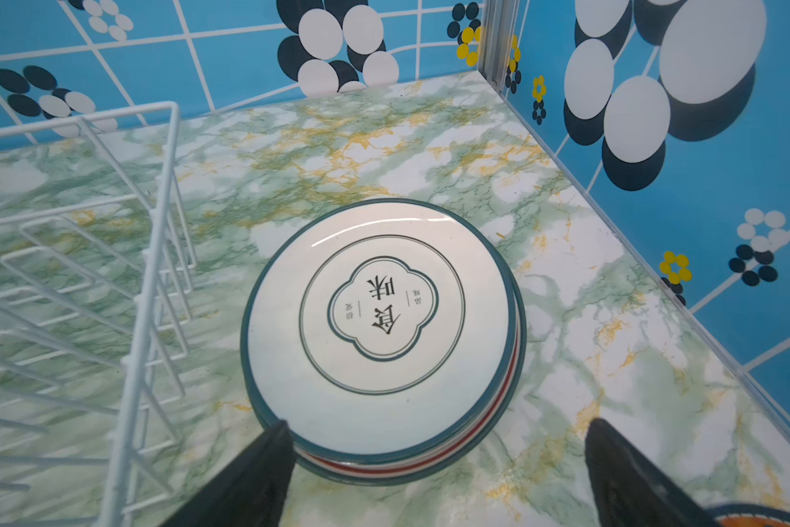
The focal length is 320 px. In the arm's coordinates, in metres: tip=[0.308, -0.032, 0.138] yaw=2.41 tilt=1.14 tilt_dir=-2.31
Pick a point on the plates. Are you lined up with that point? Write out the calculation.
Plates: at (381, 323)
Where the gripper would land, going straight down: (431, 475)
Error right in the picture ≈ -0.035 m
Error up in the picture ≈ 0.083 m
Picture right, in the arm's axes = (cos(yaw), sin(yaw)) = (cos(2.41), sin(2.41)) = (-0.744, 0.668)
Picture up, in the arm's axes = (-sin(yaw), cos(yaw)) = (-0.668, -0.744)
Move = error right × picture right + error up × picture up = -0.035 × (-0.744, 0.668) + 0.083 × (-0.668, -0.744) = (-0.029, -0.085) m
Target = tip + move = (0.308, -0.032) + (-0.029, -0.085) = (0.279, -0.117) m
Distance to move = √((-0.029)² + (-0.085)²) = 0.090 m
Lined up (within 0.02 m)? 0.090 ≥ 0.02, so no
